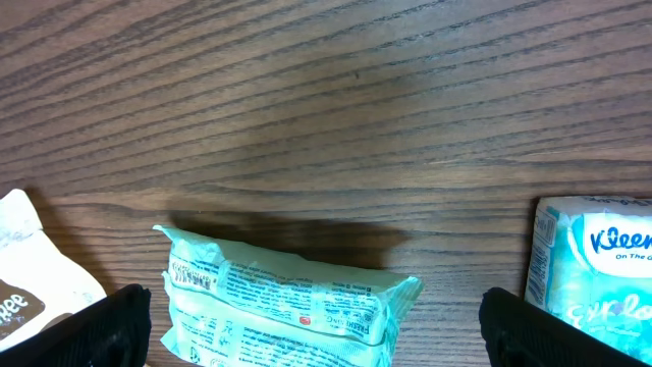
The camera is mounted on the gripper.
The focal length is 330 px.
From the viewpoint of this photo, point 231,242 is 6.5 inches away.
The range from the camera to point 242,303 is 6.0 inches.
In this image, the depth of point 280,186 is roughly 6.4 inches.
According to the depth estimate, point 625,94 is 5.1 inches from the camera.
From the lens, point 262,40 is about 5.7 inches away.
